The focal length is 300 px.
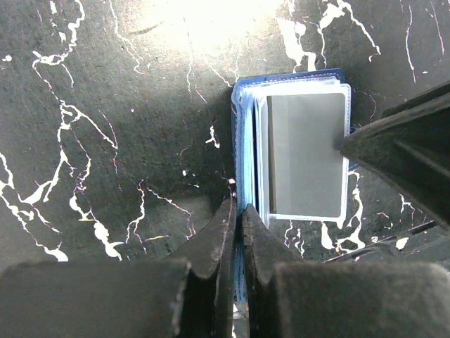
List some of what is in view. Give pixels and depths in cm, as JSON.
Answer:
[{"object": "silvery-grey card", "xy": [305, 154], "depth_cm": 19.9}]

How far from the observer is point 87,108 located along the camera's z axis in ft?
0.627

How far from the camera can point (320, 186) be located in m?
0.203

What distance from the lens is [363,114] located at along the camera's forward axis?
22.3 centimetres

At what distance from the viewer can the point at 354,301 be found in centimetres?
3.0

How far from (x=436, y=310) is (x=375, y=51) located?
0.224 metres

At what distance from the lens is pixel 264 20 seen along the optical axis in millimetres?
193

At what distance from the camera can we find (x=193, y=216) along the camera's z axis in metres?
0.223

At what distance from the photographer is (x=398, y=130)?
0.484 ft

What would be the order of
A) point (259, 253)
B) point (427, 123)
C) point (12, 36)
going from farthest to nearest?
point (12, 36), point (427, 123), point (259, 253)

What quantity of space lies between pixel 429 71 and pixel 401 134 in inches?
4.58

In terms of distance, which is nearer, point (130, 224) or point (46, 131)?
point (46, 131)

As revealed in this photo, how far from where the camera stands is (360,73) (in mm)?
214

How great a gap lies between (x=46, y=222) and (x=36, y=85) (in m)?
0.088

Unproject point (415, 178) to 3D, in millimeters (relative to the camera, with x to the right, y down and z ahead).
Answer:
(98, 5, 149)

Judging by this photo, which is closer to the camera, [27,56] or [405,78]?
[27,56]

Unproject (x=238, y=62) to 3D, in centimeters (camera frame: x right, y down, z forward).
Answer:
(0.9, -6.9, 19.8)

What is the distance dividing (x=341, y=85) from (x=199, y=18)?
9.6 centimetres
